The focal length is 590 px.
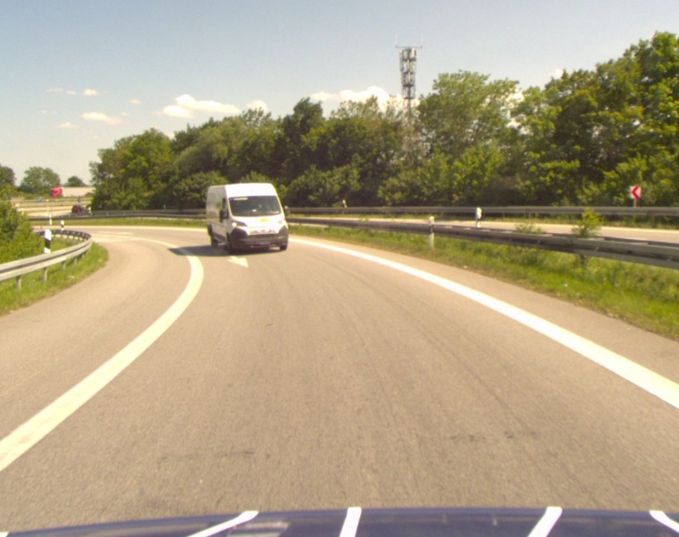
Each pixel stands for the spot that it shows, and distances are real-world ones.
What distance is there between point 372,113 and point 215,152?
2188 centimetres

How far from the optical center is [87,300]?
40.8ft

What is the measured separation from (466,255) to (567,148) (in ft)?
67.3

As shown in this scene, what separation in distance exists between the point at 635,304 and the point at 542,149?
2698 cm

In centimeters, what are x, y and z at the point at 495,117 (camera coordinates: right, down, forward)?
(1394, -1339, 5091)

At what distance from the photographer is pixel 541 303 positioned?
896 centimetres

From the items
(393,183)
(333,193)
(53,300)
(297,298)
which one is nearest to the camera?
(297,298)

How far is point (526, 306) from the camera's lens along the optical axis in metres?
8.77

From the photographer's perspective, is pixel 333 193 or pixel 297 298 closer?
pixel 297 298

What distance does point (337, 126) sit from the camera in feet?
185

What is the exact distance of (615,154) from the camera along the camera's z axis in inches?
1280

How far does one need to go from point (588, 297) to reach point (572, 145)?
27714 millimetres

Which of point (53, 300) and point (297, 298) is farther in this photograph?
point (53, 300)

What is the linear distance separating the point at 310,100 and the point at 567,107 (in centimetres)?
3803

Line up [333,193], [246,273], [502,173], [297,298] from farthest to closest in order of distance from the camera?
[333,193], [502,173], [246,273], [297,298]

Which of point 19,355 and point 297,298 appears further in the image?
point 297,298

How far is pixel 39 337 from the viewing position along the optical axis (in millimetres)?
8879

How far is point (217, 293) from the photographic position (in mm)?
12196

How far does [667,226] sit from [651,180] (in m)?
7.17

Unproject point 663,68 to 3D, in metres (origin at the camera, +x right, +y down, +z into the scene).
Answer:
(17.63, -10.84, 30.64)

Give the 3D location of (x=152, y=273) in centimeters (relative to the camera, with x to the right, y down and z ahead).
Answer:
(-524, 9, 1697)

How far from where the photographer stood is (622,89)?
3092cm

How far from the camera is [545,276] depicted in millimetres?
10900
